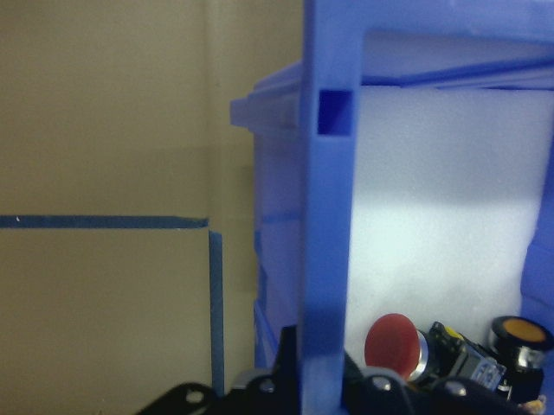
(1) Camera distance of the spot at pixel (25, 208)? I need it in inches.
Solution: The z-distance from the camera to the spot at pixel (25, 208) is 11.2 in.
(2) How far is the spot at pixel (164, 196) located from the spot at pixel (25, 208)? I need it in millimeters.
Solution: Straight-line distance, the spot at pixel (164, 196) to the spot at pixel (25, 208): 97 mm.
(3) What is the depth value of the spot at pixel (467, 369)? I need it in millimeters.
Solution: Relative to the camera, the spot at pixel (467, 369) sits at a depth of 220 mm.
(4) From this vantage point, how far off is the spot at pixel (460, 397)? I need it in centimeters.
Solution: Along the camera's viewing axis, the spot at pixel (460, 397) is 11.2 cm out.
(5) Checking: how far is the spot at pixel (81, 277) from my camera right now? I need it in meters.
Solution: In camera coordinates, the spot at pixel (81, 277) has a depth of 0.299 m.
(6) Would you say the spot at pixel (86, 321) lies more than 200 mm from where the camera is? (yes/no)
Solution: Yes
